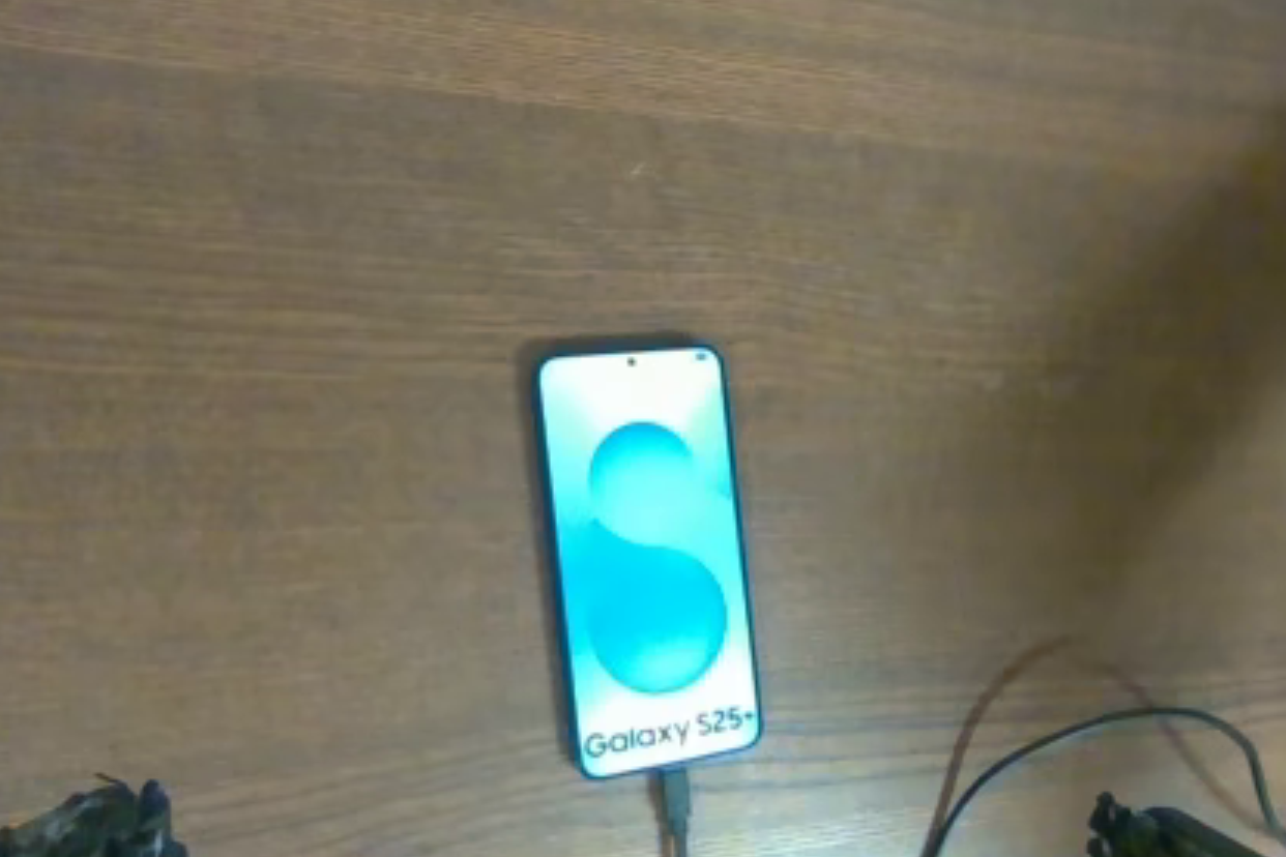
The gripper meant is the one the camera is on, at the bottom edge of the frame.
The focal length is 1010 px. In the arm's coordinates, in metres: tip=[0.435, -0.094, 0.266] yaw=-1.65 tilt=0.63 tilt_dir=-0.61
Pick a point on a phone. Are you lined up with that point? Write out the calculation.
Phone: at (632, 402)
Spot straight below the gripper: (377, 644)
Error right in the image ~ 0.088 m
Error up in the image ~ 0.090 m
Image right, in the arm's axes = (cos(yaw), sin(yaw)) = (cos(-1.65), sin(-1.65)) = (-0.079, -0.997)
Image up, in the arm's axes = (-sin(yaw), cos(yaw)) = (0.997, -0.079)
Move = error right * image right + error up * image up = 0.088 * (-0.079, -0.997) + 0.090 * (0.997, -0.079) = (0.083, -0.095) m
Target = tip + move = (0.435, -0.094) + (0.083, -0.095) = (0.518, -0.189) m
Length of the move = sqrt(0.083**2 + (-0.095)**2) = 0.126 m
Lined up (within 0.02 m)? 0.126 >= 0.02, so no
